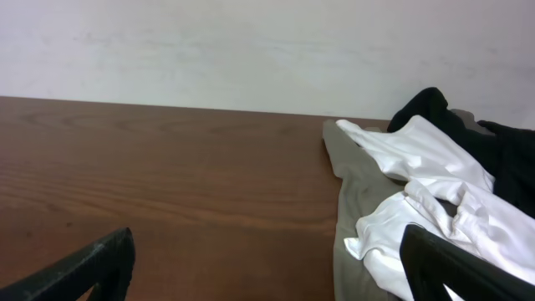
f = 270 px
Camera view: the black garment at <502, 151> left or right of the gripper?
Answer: right
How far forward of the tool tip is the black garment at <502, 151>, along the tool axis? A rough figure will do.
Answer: 28 cm
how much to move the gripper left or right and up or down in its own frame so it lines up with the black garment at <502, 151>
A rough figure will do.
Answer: 34 cm to the right / 9 cm down
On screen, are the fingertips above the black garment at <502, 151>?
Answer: no
